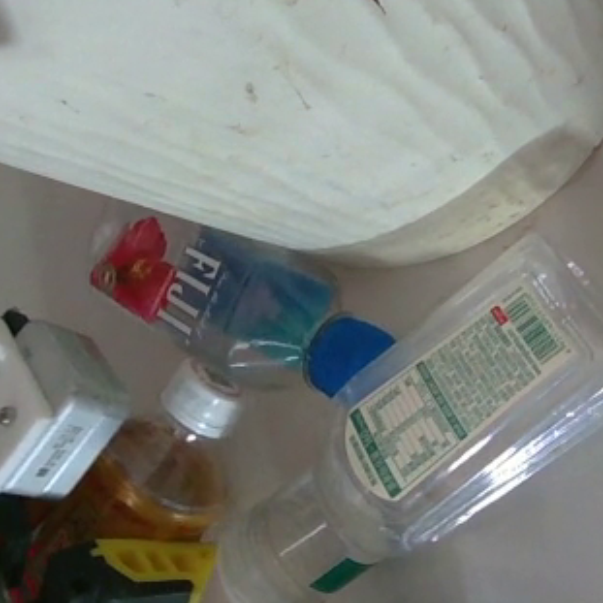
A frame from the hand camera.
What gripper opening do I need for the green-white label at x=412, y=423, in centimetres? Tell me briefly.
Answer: The green-white label at x=412, y=423 is roughly 2.7 centimetres across.
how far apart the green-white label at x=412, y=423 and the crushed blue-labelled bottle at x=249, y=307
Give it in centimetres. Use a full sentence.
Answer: The direct distance between the green-white label at x=412, y=423 and the crushed blue-labelled bottle at x=249, y=307 works out to 8.6 centimetres.
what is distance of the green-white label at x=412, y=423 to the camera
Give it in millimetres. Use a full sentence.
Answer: The distance from the camera to the green-white label at x=412, y=423 is 227 millimetres.
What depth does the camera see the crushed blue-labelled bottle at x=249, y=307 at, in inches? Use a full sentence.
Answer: From the lens, the crushed blue-labelled bottle at x=249, y=307 is about 11.3 inches away.
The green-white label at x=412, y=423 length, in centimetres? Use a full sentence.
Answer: Tip to tip, the green-white label at x=412, y=423 measures about 7.6 centimetres.
